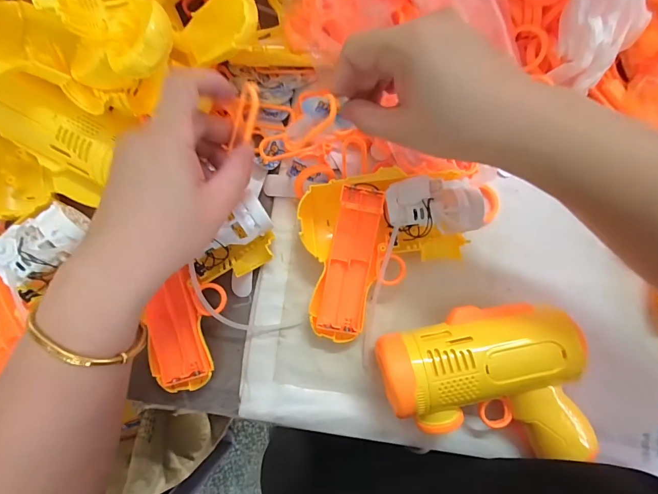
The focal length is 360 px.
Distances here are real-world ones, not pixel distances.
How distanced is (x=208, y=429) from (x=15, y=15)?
0.481 metres

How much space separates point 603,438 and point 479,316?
148mm

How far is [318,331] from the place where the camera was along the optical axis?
270 millimetres

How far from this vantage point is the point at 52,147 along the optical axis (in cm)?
27.9

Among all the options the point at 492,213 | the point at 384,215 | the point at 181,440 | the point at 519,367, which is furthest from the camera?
the point at 181,440

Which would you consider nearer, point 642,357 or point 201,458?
point 642,357

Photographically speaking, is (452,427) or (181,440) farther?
(181,440)

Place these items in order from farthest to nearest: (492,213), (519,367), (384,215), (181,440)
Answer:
1. (181,440)
2. (492,213)
3. (384,215)
4. (519,367)

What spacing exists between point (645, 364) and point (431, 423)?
0.617 ft

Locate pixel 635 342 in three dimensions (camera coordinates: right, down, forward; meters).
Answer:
(0.248, 0.078, 0.287)

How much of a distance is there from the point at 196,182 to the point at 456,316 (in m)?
0.193

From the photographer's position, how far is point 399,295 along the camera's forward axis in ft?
0.938

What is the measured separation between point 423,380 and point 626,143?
0.541 feet

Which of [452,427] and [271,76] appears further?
[271,76]

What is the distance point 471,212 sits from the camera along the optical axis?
25.9cm

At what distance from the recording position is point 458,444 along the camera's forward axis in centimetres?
27.0

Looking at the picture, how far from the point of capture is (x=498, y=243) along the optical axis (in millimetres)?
302

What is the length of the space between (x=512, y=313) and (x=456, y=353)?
0.054 m

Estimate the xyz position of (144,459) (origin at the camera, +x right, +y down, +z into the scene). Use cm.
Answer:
(-21.7, 25.0, 41.9)

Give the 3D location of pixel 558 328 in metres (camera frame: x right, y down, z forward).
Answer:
(0.153, 0.054, 0.238)

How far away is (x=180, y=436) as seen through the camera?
46.6 centimetres

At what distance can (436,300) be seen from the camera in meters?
0.289

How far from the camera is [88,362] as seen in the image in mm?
180
